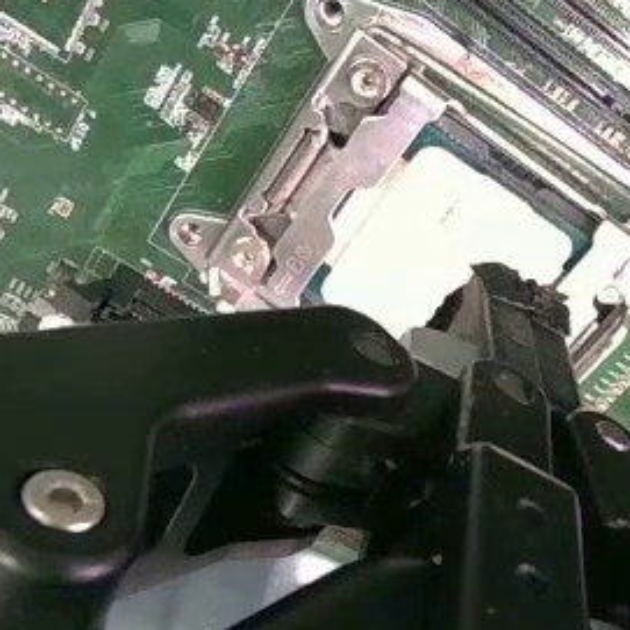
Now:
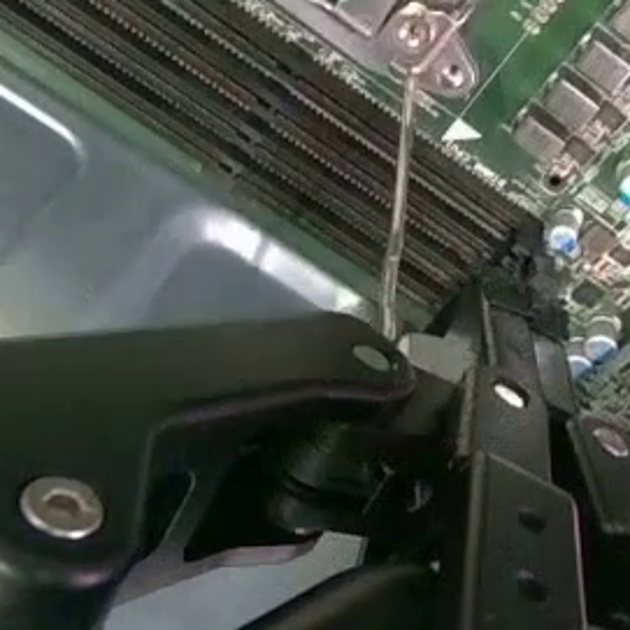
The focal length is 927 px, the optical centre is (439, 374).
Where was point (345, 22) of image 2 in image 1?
hidden
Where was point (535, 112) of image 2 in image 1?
hidden
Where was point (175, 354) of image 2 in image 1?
on the gripper
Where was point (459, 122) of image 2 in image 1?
hidden
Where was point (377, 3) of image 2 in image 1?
hidden
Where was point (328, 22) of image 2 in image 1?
hidden
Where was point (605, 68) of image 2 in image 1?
out of view
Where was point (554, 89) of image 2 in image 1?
hidden
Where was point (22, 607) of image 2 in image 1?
on the gripper
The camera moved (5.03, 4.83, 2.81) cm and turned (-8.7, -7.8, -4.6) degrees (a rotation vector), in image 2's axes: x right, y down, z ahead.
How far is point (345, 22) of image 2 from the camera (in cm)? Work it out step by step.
In image 1: hidden, so can't triangulate
Estimated depth ≈ 18.8 cm
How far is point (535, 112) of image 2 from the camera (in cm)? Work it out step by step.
In image 1: hidden, so can't triangulate
Estimated depth ≈ 19.4 cm
